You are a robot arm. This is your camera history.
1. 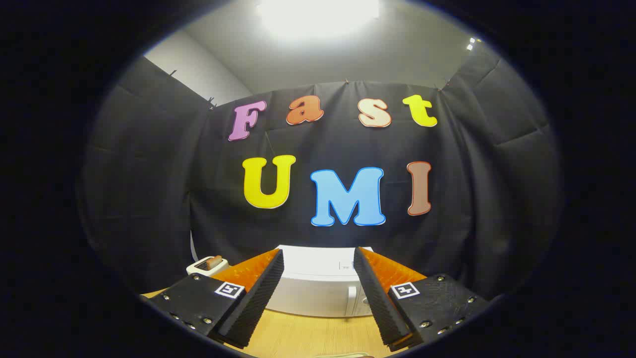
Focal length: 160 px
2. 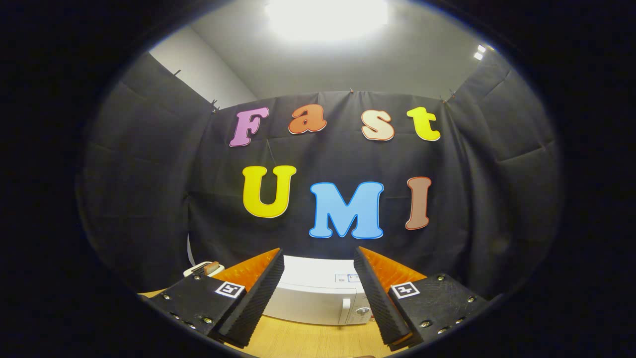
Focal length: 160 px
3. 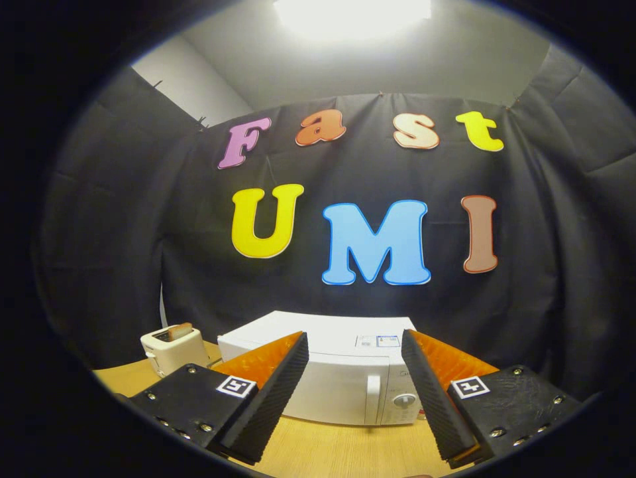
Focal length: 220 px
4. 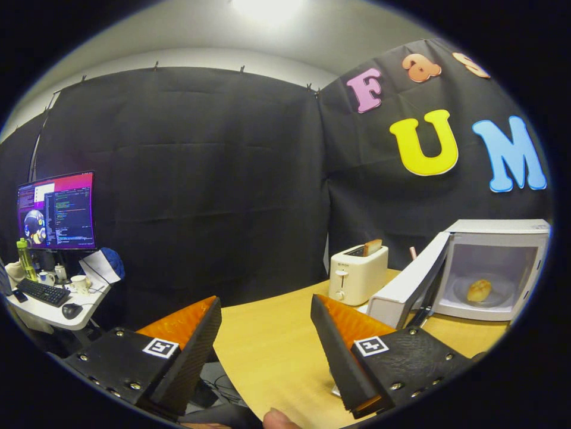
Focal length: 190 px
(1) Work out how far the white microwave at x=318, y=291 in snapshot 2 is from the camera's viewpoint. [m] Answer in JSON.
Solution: {"answer_m": 0.373}
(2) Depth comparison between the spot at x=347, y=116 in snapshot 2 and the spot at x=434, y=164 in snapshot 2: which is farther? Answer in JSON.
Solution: {"answer": "spot at x=347, y=116 in snapshot 2"}
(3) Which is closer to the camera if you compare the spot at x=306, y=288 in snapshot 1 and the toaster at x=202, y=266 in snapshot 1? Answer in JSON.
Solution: {"answer": "spot at x=306, y=288 in snapshot 1"}
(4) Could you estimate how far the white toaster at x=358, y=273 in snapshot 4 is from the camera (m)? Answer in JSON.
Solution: {"answer_m": 0.450}
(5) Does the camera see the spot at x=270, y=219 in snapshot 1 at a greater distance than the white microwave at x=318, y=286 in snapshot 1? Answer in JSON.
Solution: {"answer": true}
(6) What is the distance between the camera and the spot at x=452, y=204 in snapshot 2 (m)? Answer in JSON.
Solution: {"answer_m": 0.649}
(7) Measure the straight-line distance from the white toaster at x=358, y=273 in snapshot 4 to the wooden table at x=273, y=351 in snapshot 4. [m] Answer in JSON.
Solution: {"answer_m": 0.293}
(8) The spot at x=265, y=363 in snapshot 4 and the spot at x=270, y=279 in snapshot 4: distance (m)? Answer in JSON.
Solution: {"answer_m": 0.635}
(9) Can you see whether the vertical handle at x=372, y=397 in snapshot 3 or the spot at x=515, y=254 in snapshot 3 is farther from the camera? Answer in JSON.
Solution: {"answer": "spot at x=515, y=254 in snapshot 3"}
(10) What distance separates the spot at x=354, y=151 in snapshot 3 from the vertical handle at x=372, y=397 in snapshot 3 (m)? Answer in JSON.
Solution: {"answer_m": 0.835}
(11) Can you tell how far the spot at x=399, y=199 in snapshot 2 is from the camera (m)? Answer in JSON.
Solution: {"answer_m": 0.696}
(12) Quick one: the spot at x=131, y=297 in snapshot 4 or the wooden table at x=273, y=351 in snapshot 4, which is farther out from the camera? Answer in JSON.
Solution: {"answer": "spot at x=131, y=297 in snapshot 4"}
